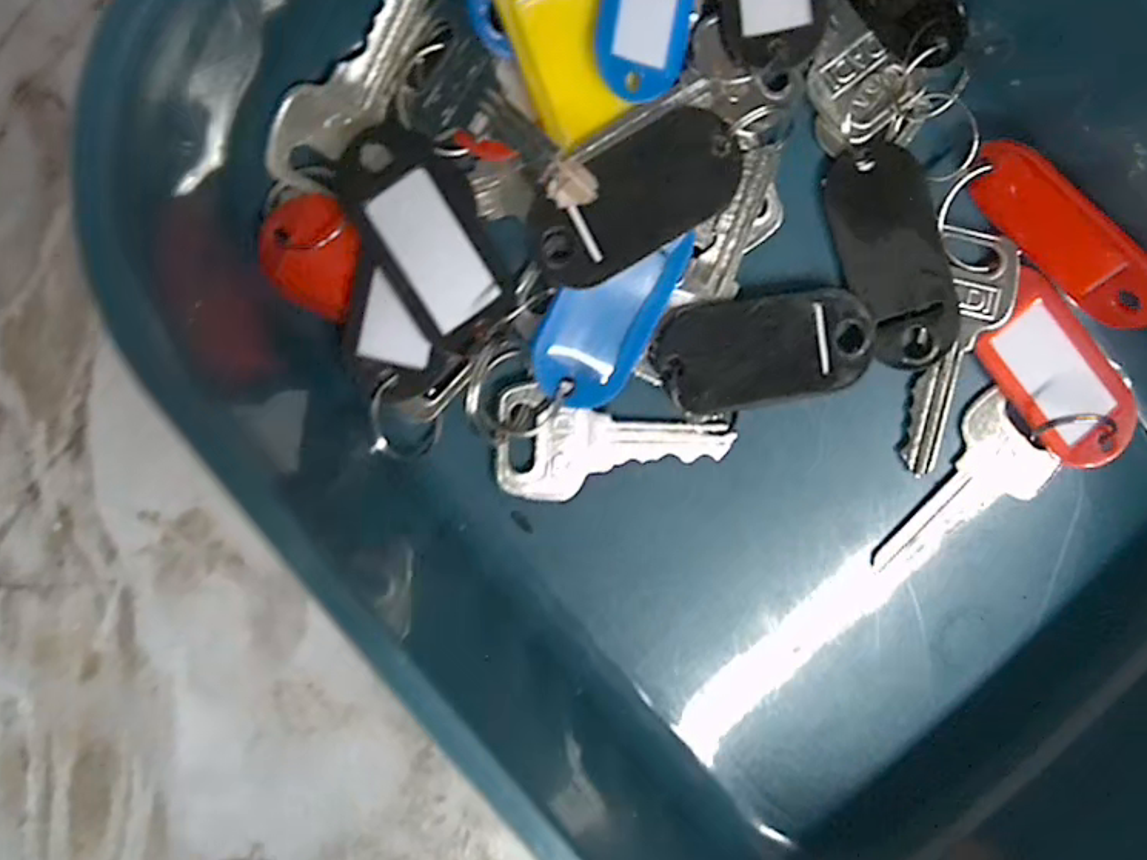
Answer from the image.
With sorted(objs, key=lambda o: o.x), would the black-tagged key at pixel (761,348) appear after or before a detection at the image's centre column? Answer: after
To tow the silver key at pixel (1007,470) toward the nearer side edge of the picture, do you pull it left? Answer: no
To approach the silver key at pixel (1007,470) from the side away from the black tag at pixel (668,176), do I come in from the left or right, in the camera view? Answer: right
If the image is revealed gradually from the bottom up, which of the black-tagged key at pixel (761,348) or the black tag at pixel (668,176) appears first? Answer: the black-tagged key
